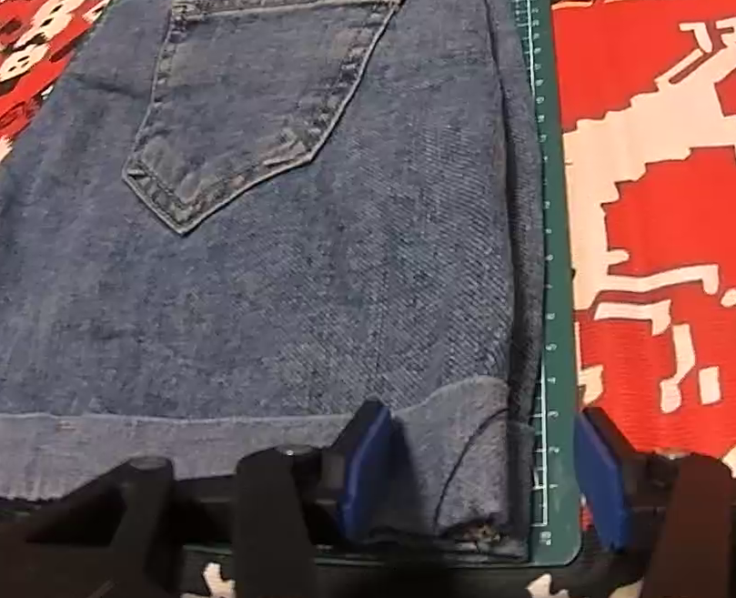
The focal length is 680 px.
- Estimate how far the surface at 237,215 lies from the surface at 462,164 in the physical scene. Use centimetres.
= 8.0
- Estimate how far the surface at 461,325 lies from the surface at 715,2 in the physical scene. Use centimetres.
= 18.7
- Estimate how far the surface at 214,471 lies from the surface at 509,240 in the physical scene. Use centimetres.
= 10.4
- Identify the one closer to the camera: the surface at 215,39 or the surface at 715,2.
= surface at 715,2
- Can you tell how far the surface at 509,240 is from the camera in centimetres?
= 18.7
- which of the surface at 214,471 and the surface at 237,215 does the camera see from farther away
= surface at 237,215
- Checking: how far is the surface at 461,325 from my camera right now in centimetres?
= 17.8
